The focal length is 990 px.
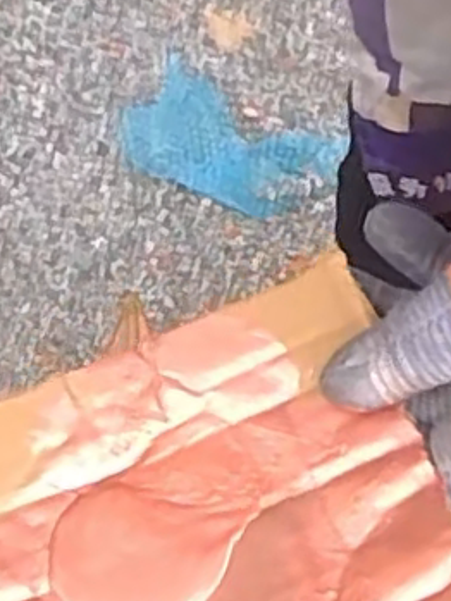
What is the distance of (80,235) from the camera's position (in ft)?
3.83

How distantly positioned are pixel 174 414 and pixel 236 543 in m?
0.05

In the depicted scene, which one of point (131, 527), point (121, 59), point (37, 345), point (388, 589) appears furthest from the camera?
point (121, 59)

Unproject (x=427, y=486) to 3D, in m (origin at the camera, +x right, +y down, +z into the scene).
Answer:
(0.057, 0.053, 0.275)

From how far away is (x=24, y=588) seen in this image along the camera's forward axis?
0.30 m

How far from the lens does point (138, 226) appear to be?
116.6cm

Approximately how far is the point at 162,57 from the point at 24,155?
20.7cm

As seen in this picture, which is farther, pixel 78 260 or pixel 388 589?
pixel 78 260

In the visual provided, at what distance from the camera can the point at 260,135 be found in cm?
119.7

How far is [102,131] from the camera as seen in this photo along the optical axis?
1.21 metres

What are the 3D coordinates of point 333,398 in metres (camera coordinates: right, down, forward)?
(0.032, 0.029, 0.292)

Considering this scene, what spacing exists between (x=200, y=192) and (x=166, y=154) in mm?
64

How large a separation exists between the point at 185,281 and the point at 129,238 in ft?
0.27

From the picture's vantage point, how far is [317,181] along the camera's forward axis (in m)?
1.16

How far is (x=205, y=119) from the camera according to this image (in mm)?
1204

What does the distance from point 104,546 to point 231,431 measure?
0.173 feet

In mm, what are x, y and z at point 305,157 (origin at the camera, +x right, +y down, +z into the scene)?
(95, -168, 1179)

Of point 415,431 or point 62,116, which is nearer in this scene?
point 415,431

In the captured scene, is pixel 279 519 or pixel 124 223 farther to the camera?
pixel 124 223

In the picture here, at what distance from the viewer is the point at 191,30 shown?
1256mm

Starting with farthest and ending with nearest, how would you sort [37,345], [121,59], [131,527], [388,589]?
[121,59]
[37,345]
[131,527]
[388,589]

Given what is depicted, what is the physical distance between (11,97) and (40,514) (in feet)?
3.26

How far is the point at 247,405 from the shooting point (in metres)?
0.31
